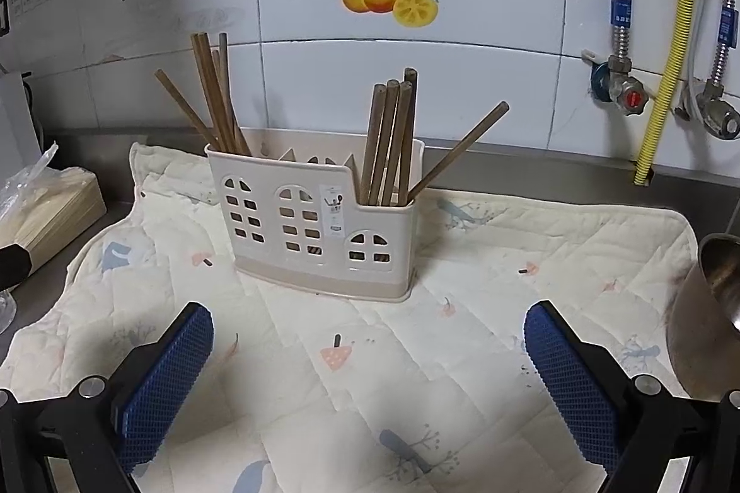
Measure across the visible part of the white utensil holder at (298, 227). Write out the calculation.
True size ≈ 15.4 cm
Edges: (303, 289), (314, 132)
Size in pixels = √((314 - 303)² + (289 - 132)²) = 157 px
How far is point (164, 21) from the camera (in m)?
0.42
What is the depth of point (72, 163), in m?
0.55
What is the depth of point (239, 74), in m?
0.44
